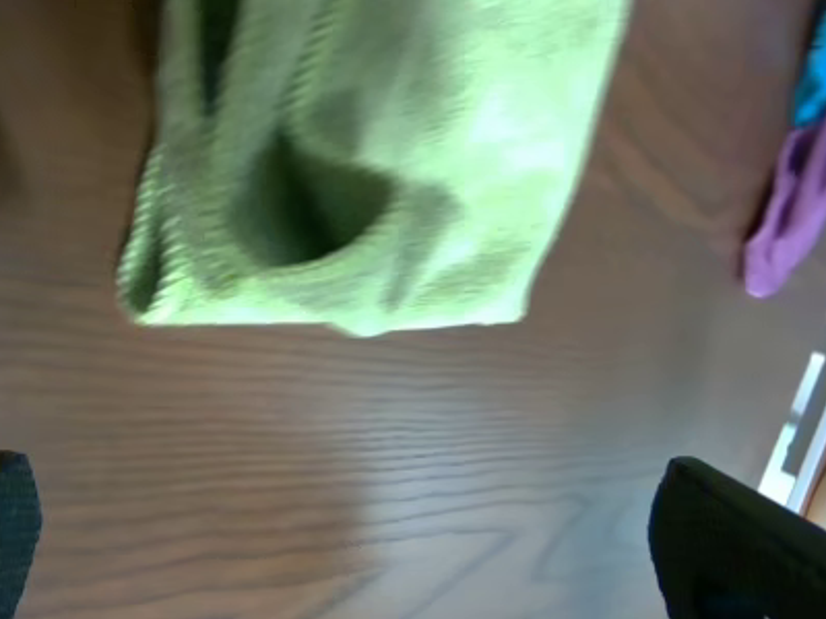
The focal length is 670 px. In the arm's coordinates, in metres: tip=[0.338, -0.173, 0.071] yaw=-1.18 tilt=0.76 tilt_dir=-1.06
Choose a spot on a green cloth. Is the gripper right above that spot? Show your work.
Green cloth: at (395, 9)
Spot straight below the gripper: (78, 298)
Error right in the image ≈ 0.056 m
Error up in the image ≈ 0.062 m
Image right, in the arm's axes = (cos(yaw), sin(yaw)) = (cos(-1.18), sin(-1.18)) = (0.381, -0.925)
Image up, in the arm's axes = (-sin(yaw), cos(yaw)) = (0.925, 0.381)
Move = error right · image right + error up · image up = 0.056 · (0.381, -0.925) + 0.062 · (0.925, 0.381) = (0.079, -0.028) m
New position = tip + move = (0.338, -0.173) + (0.079, -0.028) = (0.417, -0.201) m
Distance to move = √(0.079² + (-0.028)²) = 0.084 m
Lined up (within 0.02 m)? 0.084 ≥ 0.02, so no
